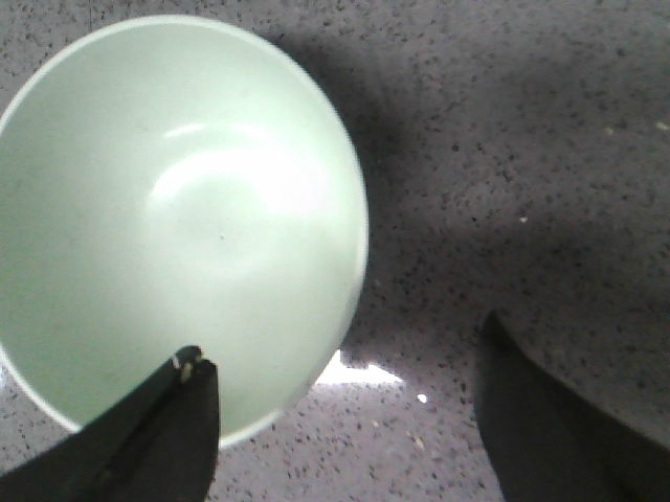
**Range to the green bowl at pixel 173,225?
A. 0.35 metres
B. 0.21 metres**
B

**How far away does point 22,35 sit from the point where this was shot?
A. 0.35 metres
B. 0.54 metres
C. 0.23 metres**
C

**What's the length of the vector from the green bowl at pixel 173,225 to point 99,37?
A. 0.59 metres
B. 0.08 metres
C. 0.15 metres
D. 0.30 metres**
B

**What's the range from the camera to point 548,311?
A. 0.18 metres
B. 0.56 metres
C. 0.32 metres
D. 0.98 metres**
A

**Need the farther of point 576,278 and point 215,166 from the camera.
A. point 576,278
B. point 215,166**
B

